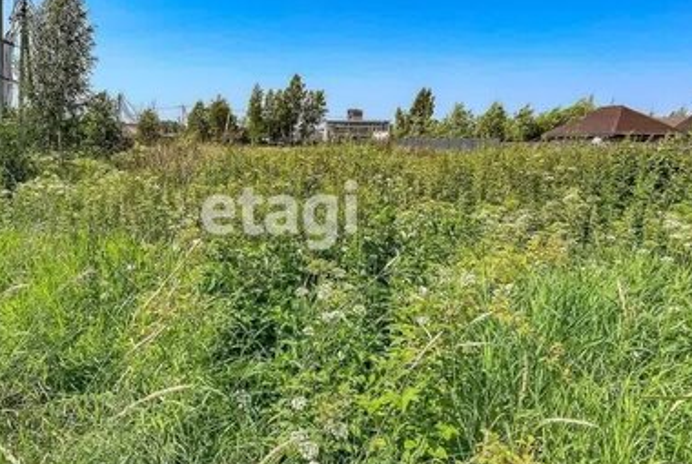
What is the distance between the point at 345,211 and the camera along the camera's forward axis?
4.42m

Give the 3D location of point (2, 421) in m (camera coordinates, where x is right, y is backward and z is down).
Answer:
(-1.22, -1.73, 0.67)

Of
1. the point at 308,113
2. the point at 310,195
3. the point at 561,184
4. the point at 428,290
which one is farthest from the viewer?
the point at 308,113

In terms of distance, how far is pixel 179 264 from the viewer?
3.04 meters

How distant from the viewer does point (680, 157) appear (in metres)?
6.73

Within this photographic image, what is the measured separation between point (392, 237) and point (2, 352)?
2464mm

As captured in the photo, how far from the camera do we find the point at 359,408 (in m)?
1.72

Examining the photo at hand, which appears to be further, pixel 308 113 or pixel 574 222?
pixel 308 113

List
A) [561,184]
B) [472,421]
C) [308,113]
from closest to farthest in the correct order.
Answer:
[472,421] → [561,184] → [308,113]

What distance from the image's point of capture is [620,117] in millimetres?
30687

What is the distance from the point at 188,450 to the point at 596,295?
206cm

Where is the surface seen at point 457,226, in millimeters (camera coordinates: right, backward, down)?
(892, -4548, -35)

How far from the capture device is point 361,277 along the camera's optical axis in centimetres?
303

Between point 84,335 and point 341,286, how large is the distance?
126 centimetres

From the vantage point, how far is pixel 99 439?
5.21 feet

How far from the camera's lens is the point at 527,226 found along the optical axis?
4.77m

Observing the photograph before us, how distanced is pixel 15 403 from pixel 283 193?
425 cm

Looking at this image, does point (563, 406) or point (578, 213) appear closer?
point (563, 406)

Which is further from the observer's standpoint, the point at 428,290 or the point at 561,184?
the point at 561,184

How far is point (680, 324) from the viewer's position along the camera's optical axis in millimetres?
2525

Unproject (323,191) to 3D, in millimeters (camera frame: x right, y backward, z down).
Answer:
(-302, -6466, -471)

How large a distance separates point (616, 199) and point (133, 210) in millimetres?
5048

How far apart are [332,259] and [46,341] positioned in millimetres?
1687
